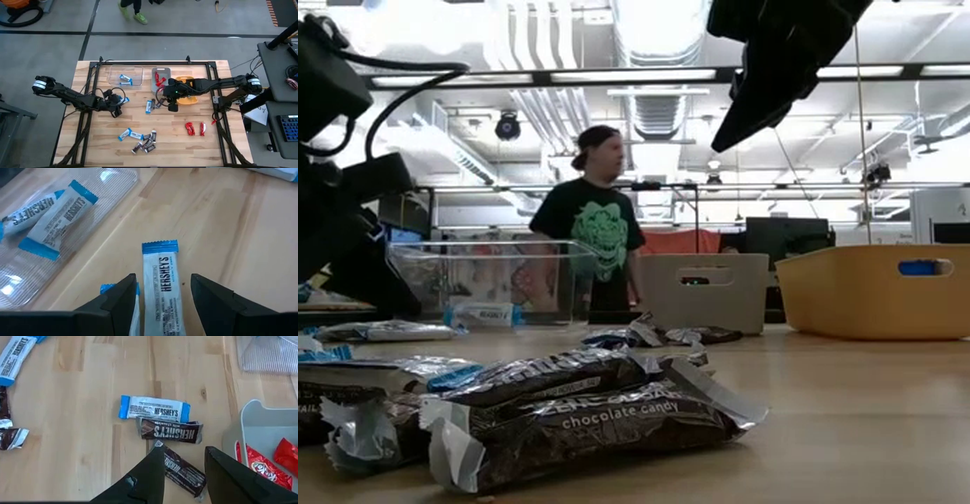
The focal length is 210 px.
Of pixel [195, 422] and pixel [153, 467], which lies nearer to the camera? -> Pixel [153, 467].
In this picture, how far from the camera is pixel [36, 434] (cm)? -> About 28.3 cm.
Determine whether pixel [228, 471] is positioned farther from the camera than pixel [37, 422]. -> No.
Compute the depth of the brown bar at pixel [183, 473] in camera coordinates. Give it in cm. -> About 25.8 cm.
